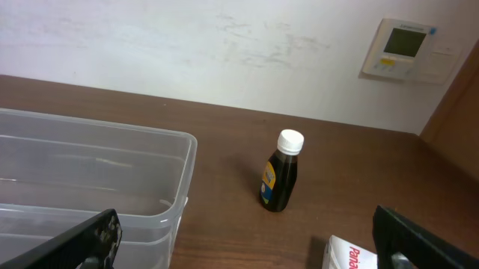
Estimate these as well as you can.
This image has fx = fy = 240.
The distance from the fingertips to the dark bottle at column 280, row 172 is 221 mm.
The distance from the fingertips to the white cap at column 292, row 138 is 212 mm.
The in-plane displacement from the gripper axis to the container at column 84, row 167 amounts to 189 mm to the left and 89 mm down.
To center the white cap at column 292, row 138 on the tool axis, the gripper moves 65 mm to the right and 57 mm down.
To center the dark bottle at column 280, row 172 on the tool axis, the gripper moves 53 mm to the right and 102 mm down.
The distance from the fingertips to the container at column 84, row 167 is 276 mm.
